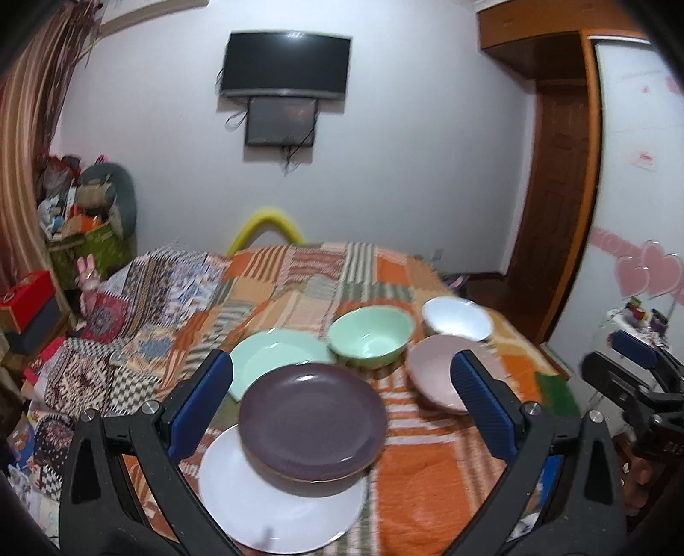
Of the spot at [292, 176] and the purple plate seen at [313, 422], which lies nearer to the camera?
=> The purple plate seen at [313, 422].
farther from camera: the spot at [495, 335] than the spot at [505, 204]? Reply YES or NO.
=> NO.
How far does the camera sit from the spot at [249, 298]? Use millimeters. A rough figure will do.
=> 677 mm.
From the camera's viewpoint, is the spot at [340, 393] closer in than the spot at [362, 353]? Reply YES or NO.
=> YES.
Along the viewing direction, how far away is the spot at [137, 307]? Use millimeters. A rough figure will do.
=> 681 mm.
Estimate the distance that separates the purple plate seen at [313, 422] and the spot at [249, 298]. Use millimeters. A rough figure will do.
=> 449 mm.
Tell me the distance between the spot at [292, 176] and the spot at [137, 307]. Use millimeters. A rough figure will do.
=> 1119 mm.
